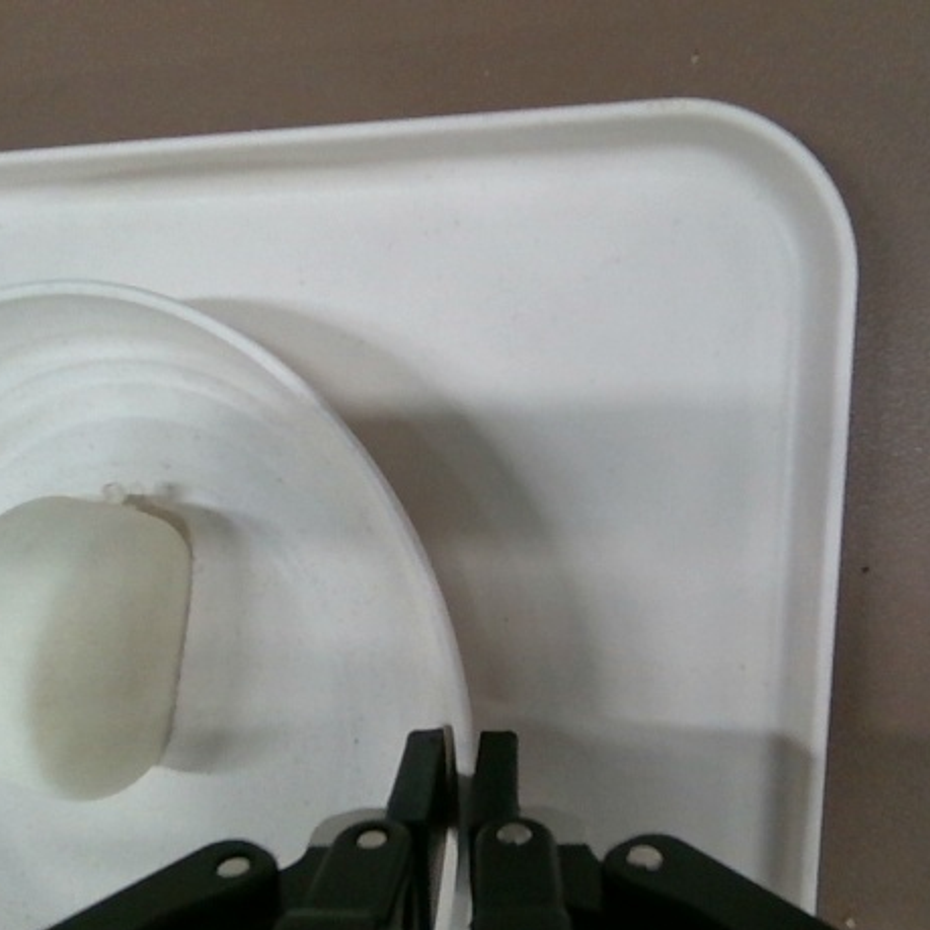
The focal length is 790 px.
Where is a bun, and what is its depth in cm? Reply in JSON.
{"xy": [53, 651], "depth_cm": 15.5}
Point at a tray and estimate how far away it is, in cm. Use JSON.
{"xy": [689, 363], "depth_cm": 15.9}
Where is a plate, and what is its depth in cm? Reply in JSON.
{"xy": [337, 586], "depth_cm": 17.9}
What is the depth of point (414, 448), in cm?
17.6
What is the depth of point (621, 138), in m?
0.158
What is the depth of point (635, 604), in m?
0.165
